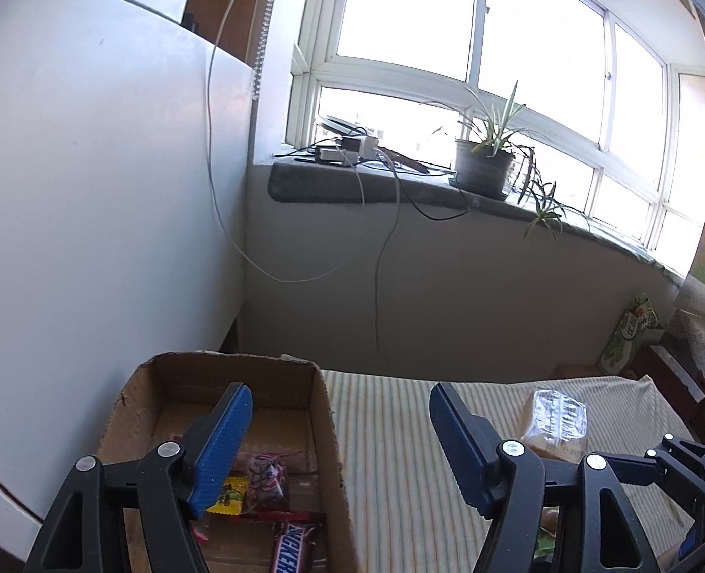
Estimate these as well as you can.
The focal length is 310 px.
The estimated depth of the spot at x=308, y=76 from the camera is 107cm.
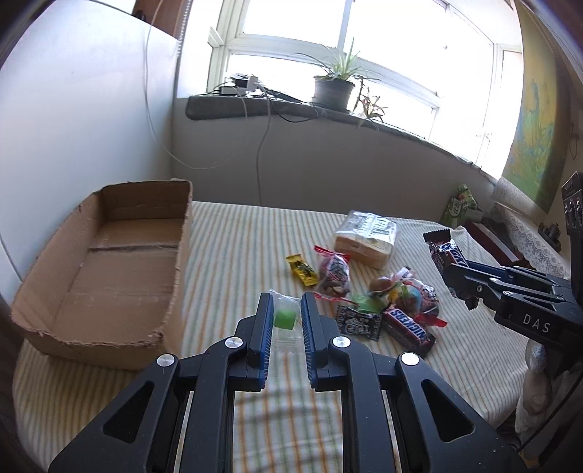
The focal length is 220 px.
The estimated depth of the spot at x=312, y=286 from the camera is 26cm.
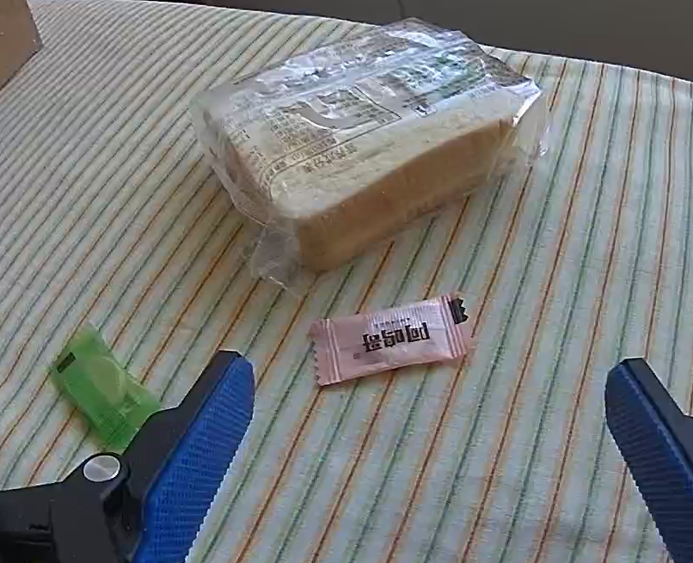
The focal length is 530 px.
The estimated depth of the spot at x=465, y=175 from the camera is 18cm.
